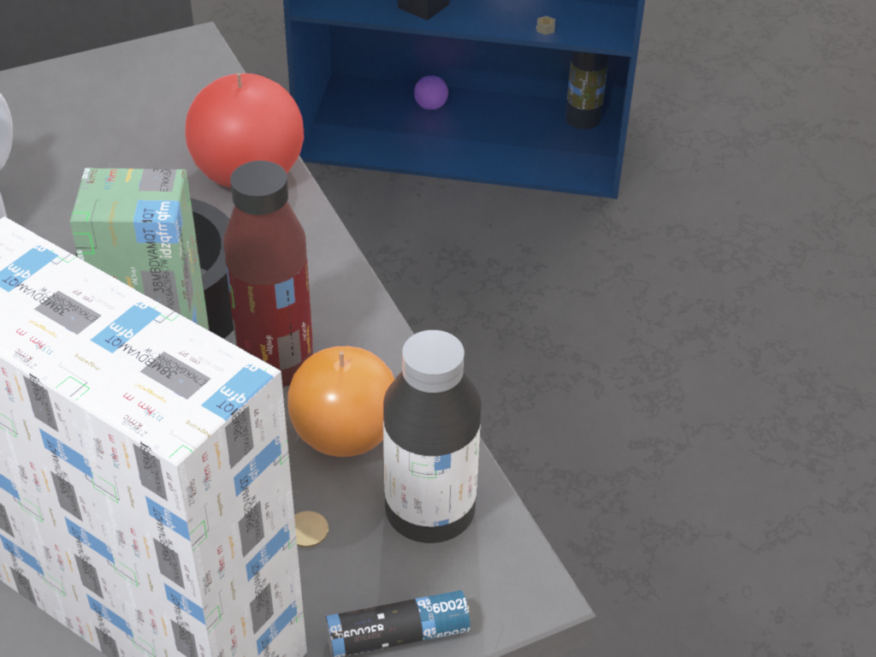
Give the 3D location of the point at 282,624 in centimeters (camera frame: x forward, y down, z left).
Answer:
(65.7, 14.0, 7.3)

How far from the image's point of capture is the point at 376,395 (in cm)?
75.4

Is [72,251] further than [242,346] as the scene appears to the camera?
Yes

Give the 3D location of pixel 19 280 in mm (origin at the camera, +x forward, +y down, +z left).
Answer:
(584, -20, 176)

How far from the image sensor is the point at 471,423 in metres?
0.692

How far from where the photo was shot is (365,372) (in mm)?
757

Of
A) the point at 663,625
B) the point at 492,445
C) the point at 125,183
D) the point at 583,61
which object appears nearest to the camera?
the point at 125,183

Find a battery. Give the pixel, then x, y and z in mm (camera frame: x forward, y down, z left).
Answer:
(398, 624), at (687, 146, 20)

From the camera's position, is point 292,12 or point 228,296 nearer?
point 228,296

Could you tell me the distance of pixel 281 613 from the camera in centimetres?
65.0

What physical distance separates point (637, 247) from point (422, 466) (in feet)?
4.845

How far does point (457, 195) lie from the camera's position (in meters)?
2.211

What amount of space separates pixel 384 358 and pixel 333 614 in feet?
0.636

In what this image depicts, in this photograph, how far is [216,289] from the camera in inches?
32.25

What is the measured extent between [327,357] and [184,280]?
128 mm

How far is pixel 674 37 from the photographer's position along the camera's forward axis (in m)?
2.539

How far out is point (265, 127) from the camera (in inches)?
35.54

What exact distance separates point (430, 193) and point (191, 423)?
1.704m
